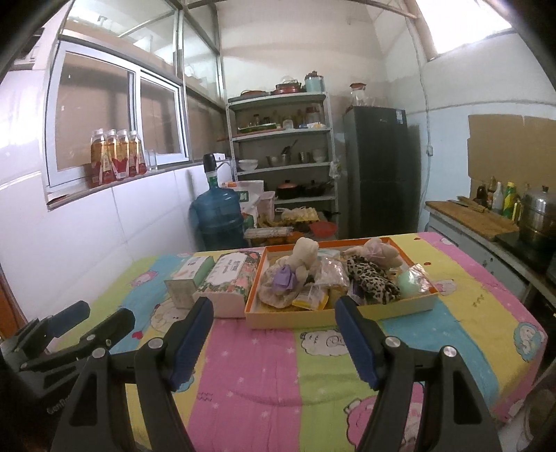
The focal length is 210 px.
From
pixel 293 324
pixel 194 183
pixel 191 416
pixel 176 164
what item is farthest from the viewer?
pixel 194 183

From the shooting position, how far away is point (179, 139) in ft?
3.826

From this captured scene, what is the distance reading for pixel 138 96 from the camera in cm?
65.5

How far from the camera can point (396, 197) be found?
1.834 meters

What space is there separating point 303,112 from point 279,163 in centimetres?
68.4

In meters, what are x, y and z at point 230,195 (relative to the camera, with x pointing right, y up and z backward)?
(-0.239, 0.255, -1.104)

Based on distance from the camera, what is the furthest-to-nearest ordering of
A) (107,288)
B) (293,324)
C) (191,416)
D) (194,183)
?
(194,183), (107,288), (293,324), (191,416)

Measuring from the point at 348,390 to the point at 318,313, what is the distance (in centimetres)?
11.4

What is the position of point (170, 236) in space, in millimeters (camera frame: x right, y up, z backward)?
(-469, 27, -875)

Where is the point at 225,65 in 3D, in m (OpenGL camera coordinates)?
(-0.588, 2.090, -1.807)

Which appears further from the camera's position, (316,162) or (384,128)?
(316,162)

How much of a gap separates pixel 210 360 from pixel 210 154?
1034mm

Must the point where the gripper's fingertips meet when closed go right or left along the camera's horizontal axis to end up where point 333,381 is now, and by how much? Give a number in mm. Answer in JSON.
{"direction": "right", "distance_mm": 65}

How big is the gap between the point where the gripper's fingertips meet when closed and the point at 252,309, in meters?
0.200

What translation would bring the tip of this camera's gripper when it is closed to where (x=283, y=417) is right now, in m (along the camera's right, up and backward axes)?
(0.007, -0.145, -0.037)

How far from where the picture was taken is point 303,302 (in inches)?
12.30

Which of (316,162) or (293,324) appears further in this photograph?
(316,162)

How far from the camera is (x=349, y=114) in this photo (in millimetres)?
1685

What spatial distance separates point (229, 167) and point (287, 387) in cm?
198.7

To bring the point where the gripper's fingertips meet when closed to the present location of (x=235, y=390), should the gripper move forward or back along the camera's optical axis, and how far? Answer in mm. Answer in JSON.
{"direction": "forward", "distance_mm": 75}

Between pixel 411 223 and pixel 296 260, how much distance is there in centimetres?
215.6

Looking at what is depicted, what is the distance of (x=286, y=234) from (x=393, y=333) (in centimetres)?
91.3

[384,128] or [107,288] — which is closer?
[107,288]

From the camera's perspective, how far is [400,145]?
63.02 inches

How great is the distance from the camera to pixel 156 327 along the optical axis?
31.3 centimetres

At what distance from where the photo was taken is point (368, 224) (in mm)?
1954

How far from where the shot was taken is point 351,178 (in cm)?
201.2
